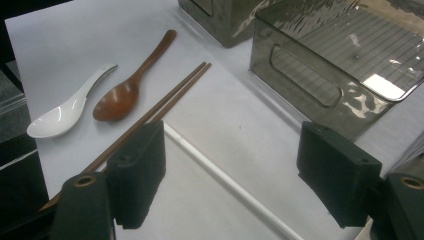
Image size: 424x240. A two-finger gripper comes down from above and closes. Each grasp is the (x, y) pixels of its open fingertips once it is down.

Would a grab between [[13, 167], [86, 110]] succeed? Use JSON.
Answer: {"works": false, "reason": "slips"}

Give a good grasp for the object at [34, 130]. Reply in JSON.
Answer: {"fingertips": [[69, 95], [77, 143]]}

